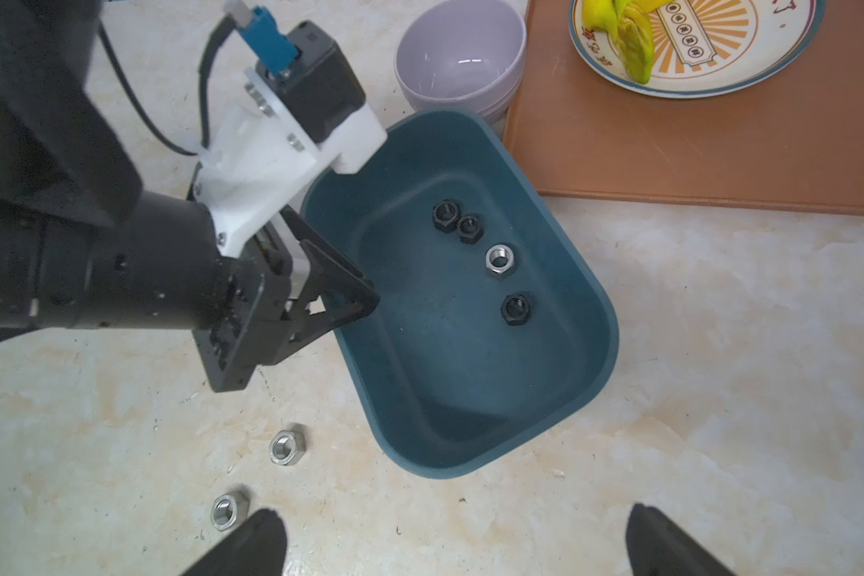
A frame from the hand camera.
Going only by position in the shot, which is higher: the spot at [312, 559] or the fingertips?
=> the fingertips
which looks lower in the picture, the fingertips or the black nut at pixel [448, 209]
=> the fingertips
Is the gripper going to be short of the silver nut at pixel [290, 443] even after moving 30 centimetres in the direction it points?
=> no
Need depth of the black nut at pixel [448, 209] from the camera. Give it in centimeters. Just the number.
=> 31.9
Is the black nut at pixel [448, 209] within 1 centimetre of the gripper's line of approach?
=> no
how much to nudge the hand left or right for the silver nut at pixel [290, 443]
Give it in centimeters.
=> left 13.8
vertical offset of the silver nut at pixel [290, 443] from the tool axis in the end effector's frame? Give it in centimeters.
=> down 13.5
